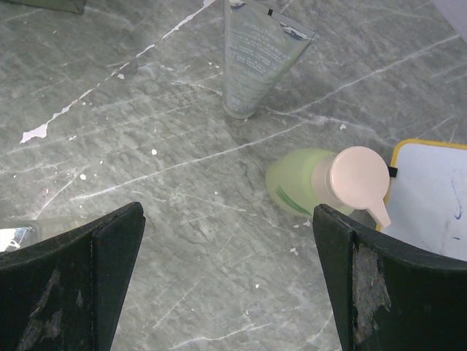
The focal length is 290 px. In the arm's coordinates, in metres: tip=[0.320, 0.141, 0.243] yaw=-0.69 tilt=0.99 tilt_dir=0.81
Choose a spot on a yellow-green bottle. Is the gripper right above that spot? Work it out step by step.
Yellow-green bottle: at (347, 180)
Going straight down, the gripper lands at: (218, 204)
Gap right in the image ~ 0.091 m
Gap up in the image ~ 0.018 m
Image right, in the arm's axes = (cos(yaw), sin(yaw)) = (cos(-0.69), sin(-0.69)) = (0.771, -0.637)
Image up, in the arm's axes = (-sin(yaw), cos(yaw)) = (0.637, 0.771)
Move = gap right * image right + gap up * image up = 0.091 * (0.771, -0.637) + 0.018 * (0.637, 0.771) = (0.082, -0.044) m
Goal = tip + move = (0.320, 0.141) + (0.082, -0.044) = (0.402, 0.097) m
Length of the move = sqrt(0.082**2 + (-0.044)**2) = 0.093 m
Lined up (within 0.02 m)? 0.093 >= 0.02, so no
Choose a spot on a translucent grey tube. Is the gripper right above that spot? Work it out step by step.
Translucent grey tube: at (265, 42)
Going straight down, the gripper lands at: (218, 204)
Gap right in the image ~ 0.032 m
Gap up in the image ~ 0.133 m
Image right, in the arm's axes = (cos(yaw), sin(yaw)) = (cos(-0.69), sin(-0.69)) = (0.771, -0.637)
Image up, in the arm's axes = (-sin(yaw), cos(yaw)) = (0.637, 0.771)
Move = gap right * image right + gap up * image up = 0.032 * (0.771, -0.637) + 0.133 * (0.637, 0.771) = (0.109, 0.082) m
Goal = tip + move = (0.320, 0.141) + (0.109, 0.082) = (0.429, 0.223) m
Length of the move = sqrt(0.109**2 + 0.082**2) = 0.136 m
Lined up (within 0.02 m)? 0.136 >= 0.02, so no
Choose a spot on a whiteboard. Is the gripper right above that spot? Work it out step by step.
Whiteboard: at (427, 195)
Going straight down, the gripper lands at: (218, 204)
Gap right in the image ~ 0.263 m
Gap up in the image ~ 0.012 m
Image right, in the arm's axes = (cos(yaw), sin(yaw)) = (cos(-0.69), sin(-0.69)) = (0.771, -0.637)
Image up, in the arm's axes = (-sin(yaw), cos(yaw)) = (0.637, 0.771)
Move = gap right * image right + gap up * image up = 0.263 * (0.771, -0.637) + 0.012 * (0.637, 0.771) = (0.210, -0.158) m
Goal = tip + move = (0.320, 0.141) + (0.210, -0.158) = (0.530, -0.017) m
Length of the move = sqrt(0.210**2 + (-0.158)**2) = 0.263 m
Lined up (within 0.02 m)? 0.263 >= 0.02, so no
